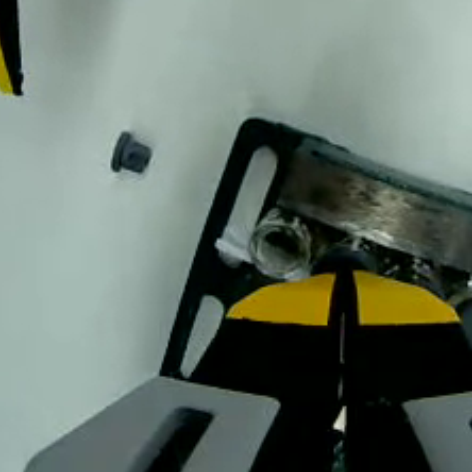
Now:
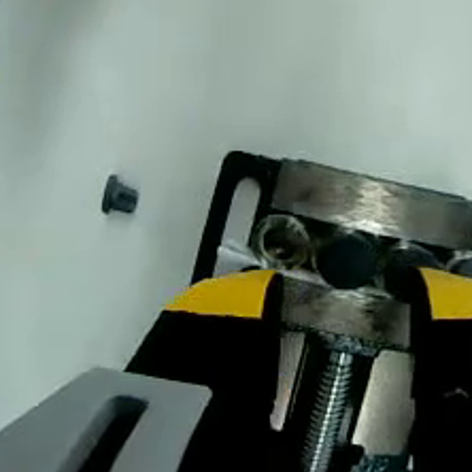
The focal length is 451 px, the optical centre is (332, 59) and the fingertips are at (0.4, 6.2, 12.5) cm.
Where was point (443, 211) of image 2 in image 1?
[464, 229]
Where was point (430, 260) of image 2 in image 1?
[432, 282]
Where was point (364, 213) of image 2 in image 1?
[377, 223]
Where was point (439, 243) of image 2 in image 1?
[453, 265]
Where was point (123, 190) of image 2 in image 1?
[135, 149]
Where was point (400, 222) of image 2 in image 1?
[415, 237]
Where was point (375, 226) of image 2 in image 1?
[387, 238]
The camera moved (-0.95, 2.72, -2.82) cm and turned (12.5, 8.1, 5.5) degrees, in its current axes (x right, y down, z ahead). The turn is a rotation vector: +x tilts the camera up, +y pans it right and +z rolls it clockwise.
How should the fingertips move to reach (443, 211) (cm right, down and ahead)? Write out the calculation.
Match in image 1: (464, 229)
Lens distortion: large, but it mostly cancels out here
Without the rotation = (464, 229) rotated by (-12.5, -8.1, -5.5) degrees = (429, 333)
Parallax in y = 333 − 211 = 122 px
Pixels from centre = 333 − 59 = 274 px
Depth = (focal length × move down − pixels from centre × move ahead) ÷ parallax = (451 × 2.72 − 274 × (-2.82)) ÷ 122 = (1226.72 − (-772.68)) ÷ 122 = 1999.4 ÷ 122 = 16.4 cm
Right of the camera ≈ 4.3 cm
Down from the camera ≈ 5.9 cm
Offset = (right, down, depth) − fingertips = (4.3, 5.9, 16.4) − (0.4, 6.2, 12.5) = (3.9, -0.3, 3.9) cm
Between the fingers? no
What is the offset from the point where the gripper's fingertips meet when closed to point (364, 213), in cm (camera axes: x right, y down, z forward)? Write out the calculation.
Match in image 1: (377, 223)
Lens distortion: small
Without the rotation = (377, 223) rotated by (-12.5, -8.1, -5.5) degrees = (337, 342)
Parallax in y = 342 − 213 = 129 px
Pixels from centre = 342 − 59 = 283 px
Depth = (focal length × move down − pixels from centre × move ahead) ÷ parallax = (451 × 2.72 − 283 × (-2.82)) ÷ 129 = (1226.72 − (-798.06)) ÷ 129 = 2024.78 ÷ 129 = 15.7 cm
Right of the camera ≈ 1.2 cm
Down from the camera ≈ 5.6 cm
Offset = (right, down, depth) − fingertips = (1.2, 5.6, 15.7) − (0.4, 6.2, 12.5) = (0.8, -0.6, 3.2) cm
Between the fingers? no
